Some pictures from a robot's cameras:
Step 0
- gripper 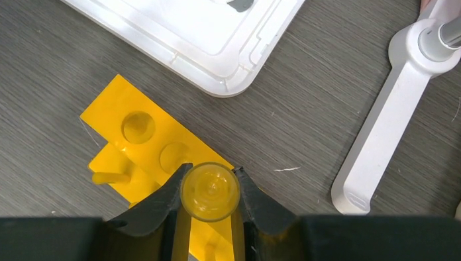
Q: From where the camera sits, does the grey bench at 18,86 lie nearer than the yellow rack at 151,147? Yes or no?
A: No.
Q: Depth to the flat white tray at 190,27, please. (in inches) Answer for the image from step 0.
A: It's roughly 11.5 inches from the lens.
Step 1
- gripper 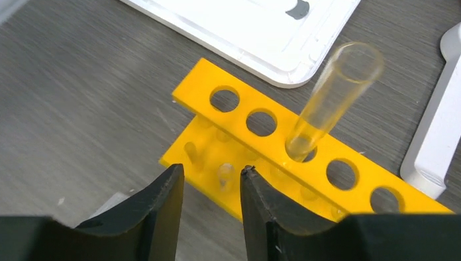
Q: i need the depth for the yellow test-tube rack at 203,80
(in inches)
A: I'd say 8.4 inches.
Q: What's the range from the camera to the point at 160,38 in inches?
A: The camera is 13.2 inches from the point at 160,38.
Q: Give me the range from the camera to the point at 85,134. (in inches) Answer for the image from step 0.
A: Somewhere near 10.5 inches.
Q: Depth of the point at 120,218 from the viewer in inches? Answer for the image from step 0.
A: Roughly 3.1 inches.
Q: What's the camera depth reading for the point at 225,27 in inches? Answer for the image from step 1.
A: It's about 13.2 inches away.
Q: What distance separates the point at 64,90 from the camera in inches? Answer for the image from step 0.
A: 10.7 inches from the camera.
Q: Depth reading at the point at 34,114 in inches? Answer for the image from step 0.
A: I'd say 10.4 inches.
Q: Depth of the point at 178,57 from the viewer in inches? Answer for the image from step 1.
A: Close to 12.8 inches.
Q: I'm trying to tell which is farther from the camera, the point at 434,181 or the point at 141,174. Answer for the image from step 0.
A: The point at 434,181 sits farther back.
